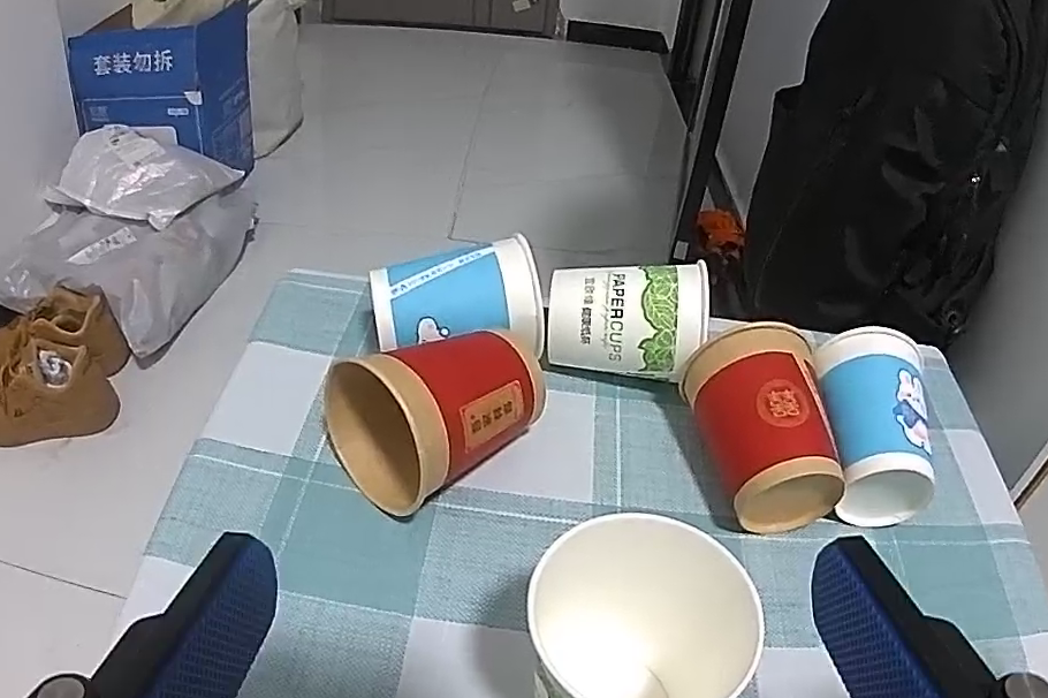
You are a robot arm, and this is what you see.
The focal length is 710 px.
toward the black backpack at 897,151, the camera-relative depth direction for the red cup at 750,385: farther
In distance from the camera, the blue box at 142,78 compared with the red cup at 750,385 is farther.
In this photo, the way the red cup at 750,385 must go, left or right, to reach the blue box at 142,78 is left.
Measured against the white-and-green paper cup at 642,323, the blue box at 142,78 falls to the left in the image.
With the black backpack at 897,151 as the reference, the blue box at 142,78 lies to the left in the picture.
